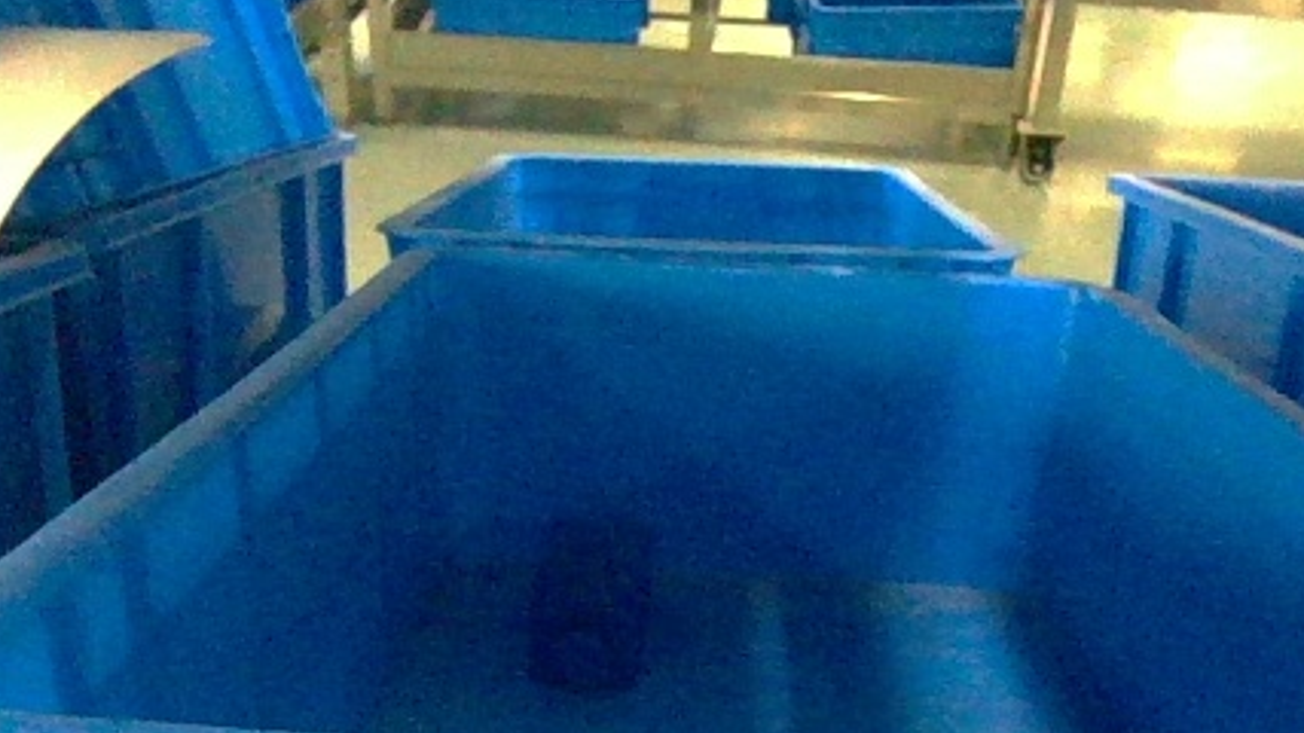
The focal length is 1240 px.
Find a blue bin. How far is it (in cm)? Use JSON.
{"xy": [841, 215], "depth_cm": 97.7}
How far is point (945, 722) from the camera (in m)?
0.51
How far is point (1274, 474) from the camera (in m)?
0.38
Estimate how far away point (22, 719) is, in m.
0.18
